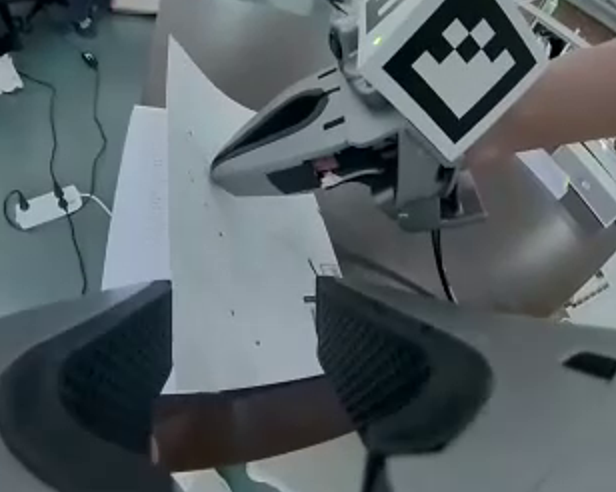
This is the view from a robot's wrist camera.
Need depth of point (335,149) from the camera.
14.4 cm
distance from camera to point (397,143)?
14.1 cm
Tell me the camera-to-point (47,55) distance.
106.7 cm
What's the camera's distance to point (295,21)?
59.7 cm
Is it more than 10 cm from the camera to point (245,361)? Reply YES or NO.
YES
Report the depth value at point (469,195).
19.9 cm
